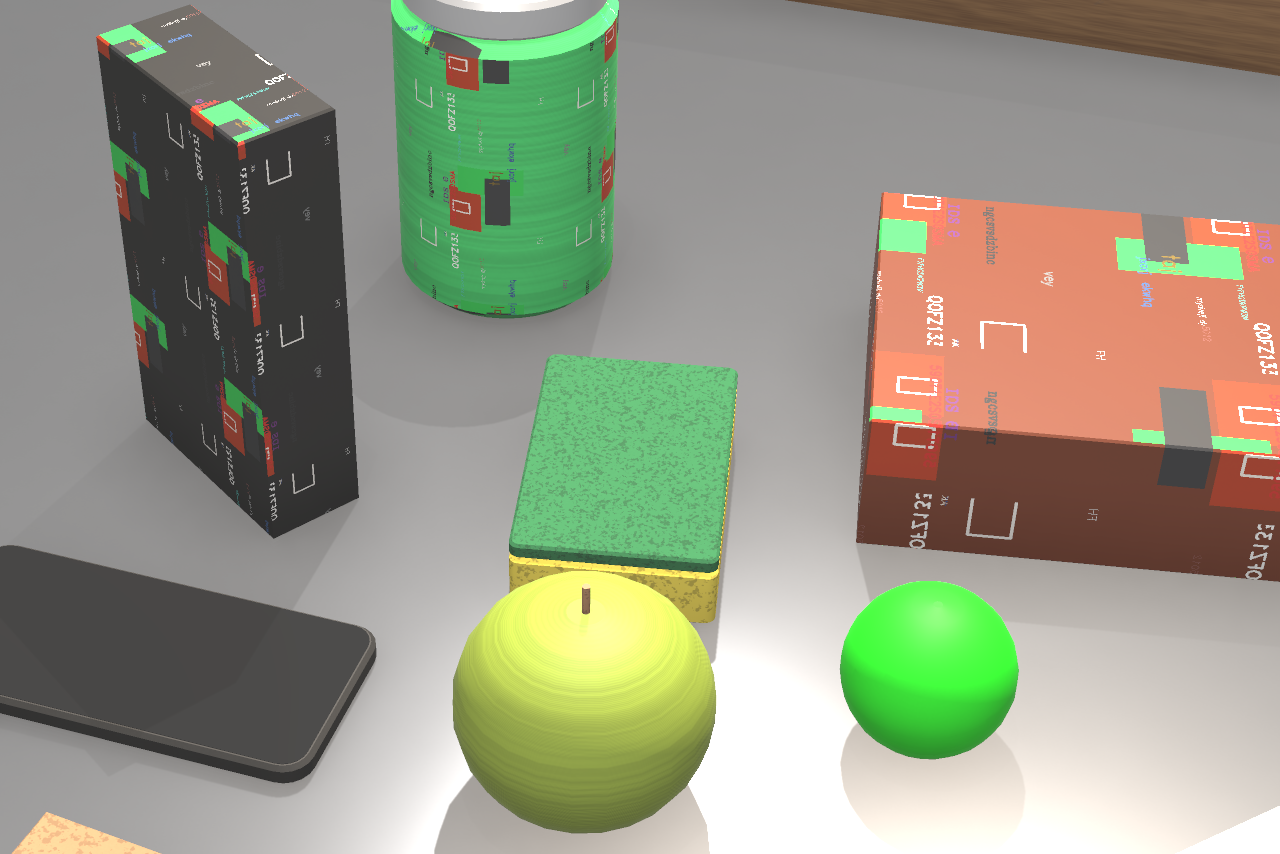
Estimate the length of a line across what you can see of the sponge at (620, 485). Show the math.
Real size: about 7.2 cm
Endpoints: (522, 475), (727, 496)
Size in the image = sqrt((727 - 522)^2 + (496 - 475)^2) = 206 px
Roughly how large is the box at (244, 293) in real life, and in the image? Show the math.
Real size: about 18.2 cm
Endpoints: (208, 18), (276, 537)
Size in the image = sqrt((276 - 208)^2 + (537 - 18)^2) = 523 px
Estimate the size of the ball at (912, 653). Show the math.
Real size: about 5.5 cm
Endpoints: (866, 607), (992, 733)
Size in the image = sqrt((992 - 866)^2 + (733 - 607)^2) = 178 px
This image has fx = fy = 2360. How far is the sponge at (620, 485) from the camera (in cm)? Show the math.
Distance from the camera = focal length * real size / size in the image = 2360 * 7.2 / 206 = 82.5 cm
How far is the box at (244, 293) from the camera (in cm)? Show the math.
Distance from the camera = focal length * real size / size in the image = 2360 * 18.2 / 523 = 82.1 cm
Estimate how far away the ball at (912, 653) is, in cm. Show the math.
Distance from the camera = focal length * real size / size in the image = 2360 * 5.5 / 178 = 72.9 cm
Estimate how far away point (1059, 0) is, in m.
1.125
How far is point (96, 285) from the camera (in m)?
0.958
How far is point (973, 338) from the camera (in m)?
0.849
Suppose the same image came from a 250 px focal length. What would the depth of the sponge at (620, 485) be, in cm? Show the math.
Distance from the camera = focal length * real size / size in the image = 250 * 7.2 / 206 = 8.7 cm
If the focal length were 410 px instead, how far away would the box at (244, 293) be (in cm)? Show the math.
Distance from the camera = focal length * real size / size in the image = 410 * 18.2 / 523 = 14.3 cm
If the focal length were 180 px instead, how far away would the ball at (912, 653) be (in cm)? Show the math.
Distance from the camera = focal length * real size / size in the image = 180 * 5.5 / 178 = 5.6 cm
